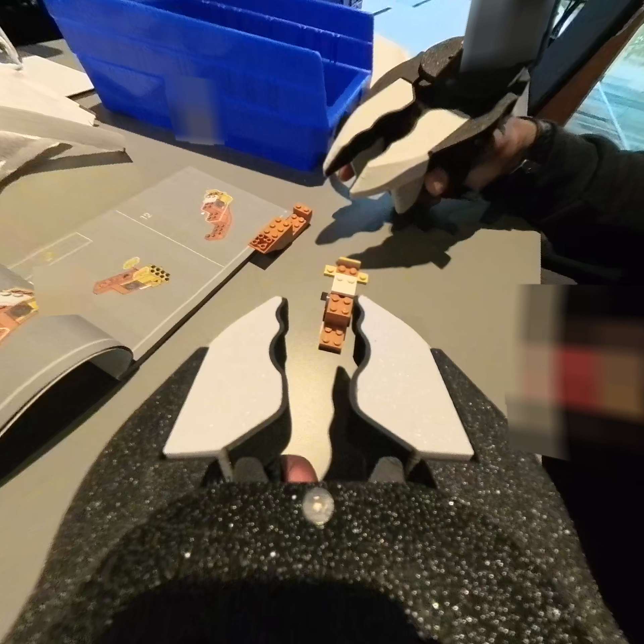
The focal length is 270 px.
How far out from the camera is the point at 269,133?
0.286 meters

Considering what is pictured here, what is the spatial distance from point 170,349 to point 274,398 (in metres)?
0.132

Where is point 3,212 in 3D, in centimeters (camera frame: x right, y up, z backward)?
(-25.9, 8.9, -22.0)

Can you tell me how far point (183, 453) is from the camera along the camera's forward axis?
0.201 ft

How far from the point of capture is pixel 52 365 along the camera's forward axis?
12.6 centimetres

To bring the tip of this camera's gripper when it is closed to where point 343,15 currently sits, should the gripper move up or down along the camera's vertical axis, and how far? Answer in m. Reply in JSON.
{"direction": "up", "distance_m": 0.372}

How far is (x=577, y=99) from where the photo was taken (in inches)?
44.76

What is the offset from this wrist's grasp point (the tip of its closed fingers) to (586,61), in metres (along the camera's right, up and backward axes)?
(0.572, 0.552, -0.441)

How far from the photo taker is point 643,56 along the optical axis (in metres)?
3.374

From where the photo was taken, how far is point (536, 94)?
69.2cm

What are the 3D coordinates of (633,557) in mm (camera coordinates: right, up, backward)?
(175, -133, -152)

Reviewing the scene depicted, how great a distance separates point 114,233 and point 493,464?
0.278 metres

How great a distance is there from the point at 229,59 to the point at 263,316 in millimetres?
272

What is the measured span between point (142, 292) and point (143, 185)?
139mm

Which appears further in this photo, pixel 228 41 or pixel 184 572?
pixel 228 41

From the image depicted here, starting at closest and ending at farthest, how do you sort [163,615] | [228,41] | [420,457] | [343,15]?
[163,615] < [420,457] < [228,41] < [343,15]

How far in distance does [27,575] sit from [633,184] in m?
0.508

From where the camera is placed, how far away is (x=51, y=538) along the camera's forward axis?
4.75 inches

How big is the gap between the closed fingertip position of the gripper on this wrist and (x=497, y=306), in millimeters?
176

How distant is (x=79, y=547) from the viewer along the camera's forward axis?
4.7 cm

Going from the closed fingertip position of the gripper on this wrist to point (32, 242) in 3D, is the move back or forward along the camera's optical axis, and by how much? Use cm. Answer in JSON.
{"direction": "forward", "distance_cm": 6.4}

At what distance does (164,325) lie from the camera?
17.8cm

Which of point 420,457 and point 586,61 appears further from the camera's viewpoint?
point 586,61

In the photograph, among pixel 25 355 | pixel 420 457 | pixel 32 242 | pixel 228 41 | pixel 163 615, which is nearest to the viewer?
pixel 163 615

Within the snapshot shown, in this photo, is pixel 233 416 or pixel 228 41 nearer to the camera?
pixel 233 416

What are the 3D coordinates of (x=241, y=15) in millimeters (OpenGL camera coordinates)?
(-108, 413, -364)

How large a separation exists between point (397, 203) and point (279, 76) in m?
0.158
